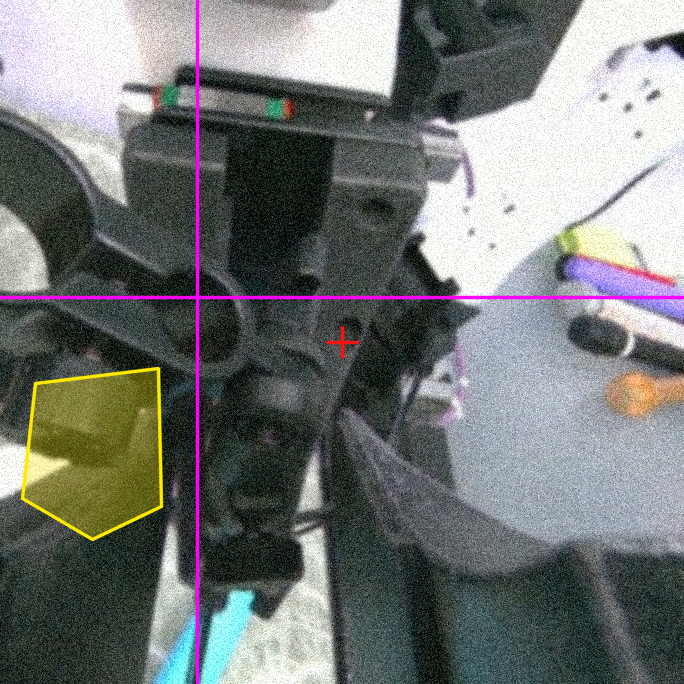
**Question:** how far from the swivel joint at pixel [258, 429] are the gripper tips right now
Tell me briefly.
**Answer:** The gap is 3.6 cm.

